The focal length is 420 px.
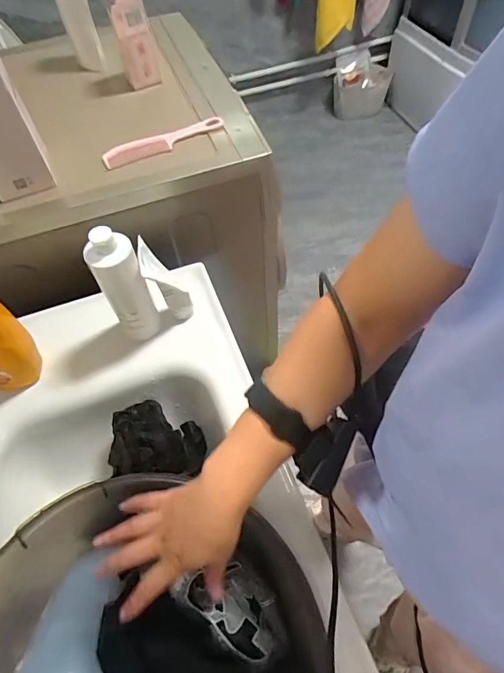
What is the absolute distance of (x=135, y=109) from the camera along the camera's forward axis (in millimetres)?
838

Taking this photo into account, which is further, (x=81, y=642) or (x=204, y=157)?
(x=204, y=157)

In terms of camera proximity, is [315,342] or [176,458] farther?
[176,458]

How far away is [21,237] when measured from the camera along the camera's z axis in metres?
0.644

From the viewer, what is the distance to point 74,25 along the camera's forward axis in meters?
0.775

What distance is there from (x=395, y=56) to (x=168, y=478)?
211.8cm

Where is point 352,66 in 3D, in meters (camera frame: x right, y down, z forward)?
(0.441, -1.185, 1.853)

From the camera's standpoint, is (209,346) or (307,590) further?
(209,346)

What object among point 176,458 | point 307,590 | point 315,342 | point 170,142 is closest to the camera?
point 315,342

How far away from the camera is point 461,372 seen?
0.800 feet

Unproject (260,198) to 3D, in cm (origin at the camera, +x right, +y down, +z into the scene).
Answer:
(1.6, -25.4, 77.9)

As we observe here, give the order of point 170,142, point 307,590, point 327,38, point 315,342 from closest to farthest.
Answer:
point 315,342 < point 307,590 < point 170,142 < point 327,38

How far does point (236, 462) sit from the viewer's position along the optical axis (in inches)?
14.20

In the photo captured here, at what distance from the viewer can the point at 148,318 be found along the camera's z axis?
2.072 ft

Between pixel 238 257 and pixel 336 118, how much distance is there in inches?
59.47

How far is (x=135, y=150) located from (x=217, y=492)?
1.882 ft

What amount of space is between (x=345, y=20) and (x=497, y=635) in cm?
193.9

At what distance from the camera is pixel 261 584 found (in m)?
0.481

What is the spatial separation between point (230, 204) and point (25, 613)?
25.94 inches

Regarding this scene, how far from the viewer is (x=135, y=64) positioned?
75.0 centimetres

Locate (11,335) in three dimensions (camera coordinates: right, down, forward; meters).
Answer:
(-0.314, -0.002, 0.551)

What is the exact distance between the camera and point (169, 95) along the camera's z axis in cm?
83.7

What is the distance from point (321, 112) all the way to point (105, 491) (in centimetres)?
199.0
